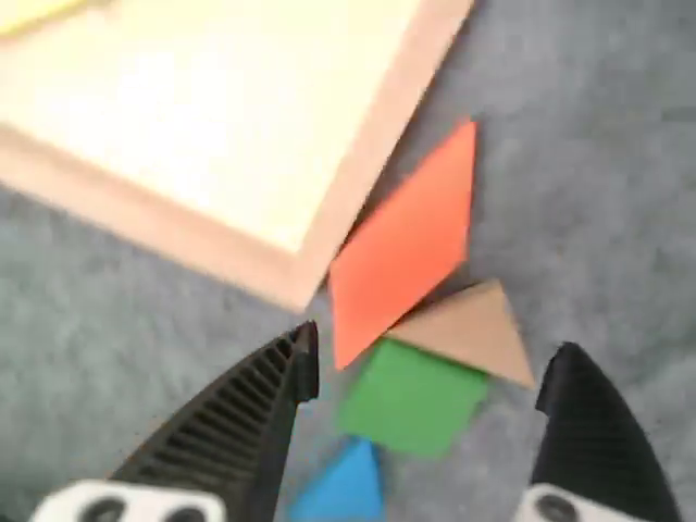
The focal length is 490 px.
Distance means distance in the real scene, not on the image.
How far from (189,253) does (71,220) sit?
0.134ft

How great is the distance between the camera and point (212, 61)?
0.412 feet

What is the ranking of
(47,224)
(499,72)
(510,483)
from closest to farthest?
(499,72) → (47,224) → (510,483)

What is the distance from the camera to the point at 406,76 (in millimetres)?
124

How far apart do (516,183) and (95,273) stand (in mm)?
134

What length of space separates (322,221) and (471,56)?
0.190ft

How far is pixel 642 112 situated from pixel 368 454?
0.455 feet

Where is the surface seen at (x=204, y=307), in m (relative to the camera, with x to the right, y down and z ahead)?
(-0.046, 0.017, 0.165)

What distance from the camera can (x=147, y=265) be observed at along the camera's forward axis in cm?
15.9

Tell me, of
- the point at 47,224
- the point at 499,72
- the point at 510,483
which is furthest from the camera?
the point at 510,483

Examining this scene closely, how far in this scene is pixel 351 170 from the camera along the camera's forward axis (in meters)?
0.14

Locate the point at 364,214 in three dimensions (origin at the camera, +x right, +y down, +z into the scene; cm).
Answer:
(0.7, -1.2, 14.5)

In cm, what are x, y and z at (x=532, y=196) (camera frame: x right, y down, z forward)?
(5.4, -1.7, 14.0)

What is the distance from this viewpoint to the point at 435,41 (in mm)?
120

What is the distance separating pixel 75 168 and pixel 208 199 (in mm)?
37

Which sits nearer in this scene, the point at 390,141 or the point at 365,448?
the point at 390,141

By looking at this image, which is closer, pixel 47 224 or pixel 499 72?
pixel 499 72

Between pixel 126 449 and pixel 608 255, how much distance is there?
7.43 inches

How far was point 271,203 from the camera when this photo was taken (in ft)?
0.47

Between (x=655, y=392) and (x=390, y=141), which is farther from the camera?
(x=655, y=392)

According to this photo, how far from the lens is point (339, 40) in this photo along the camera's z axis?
12.2cm

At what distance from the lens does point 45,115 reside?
133 millimetres

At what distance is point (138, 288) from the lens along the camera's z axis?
0.16m
